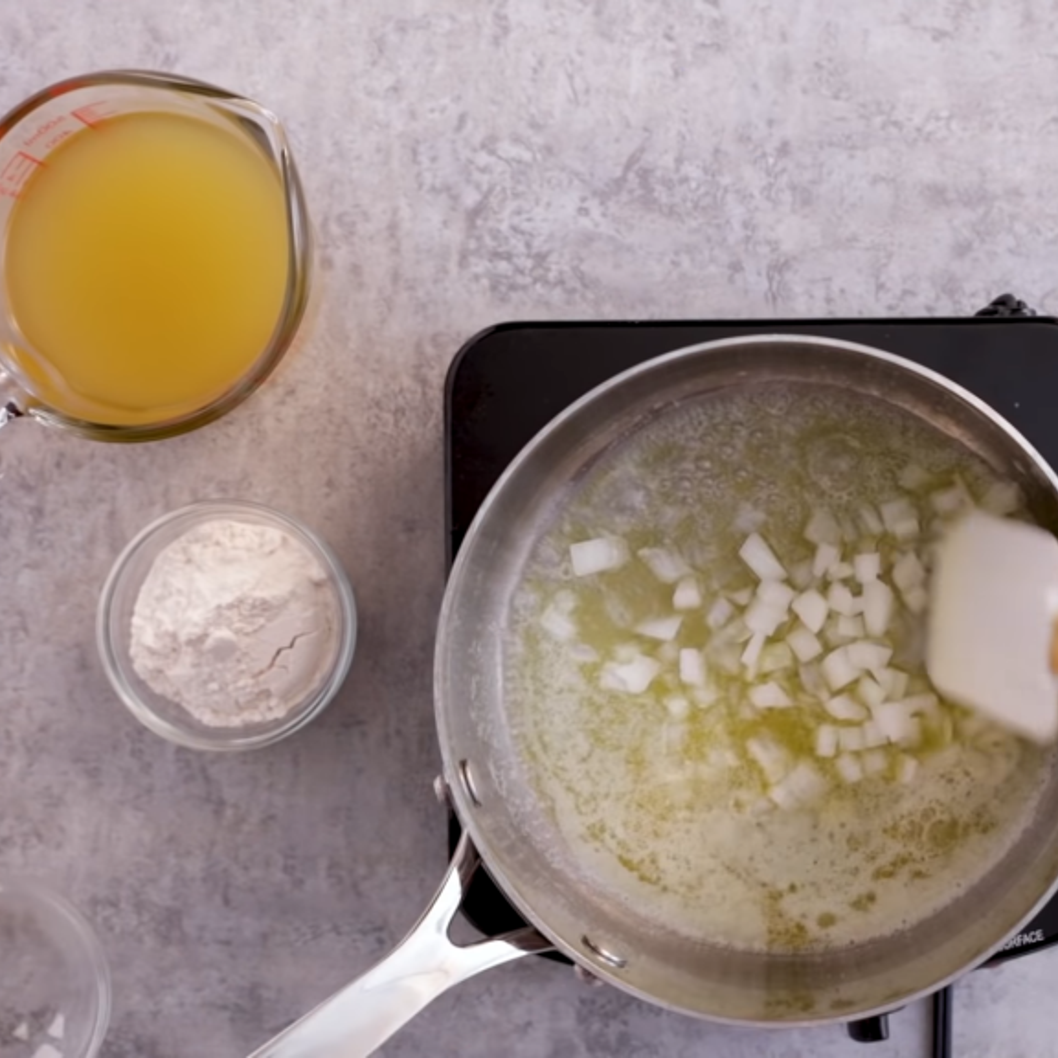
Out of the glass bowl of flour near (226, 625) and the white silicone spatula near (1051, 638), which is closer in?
the white silicone spatula
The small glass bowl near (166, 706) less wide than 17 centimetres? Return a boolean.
true
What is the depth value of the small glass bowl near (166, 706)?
~70.9 centimetres
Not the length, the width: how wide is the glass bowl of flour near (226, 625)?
~8.9 centimetres
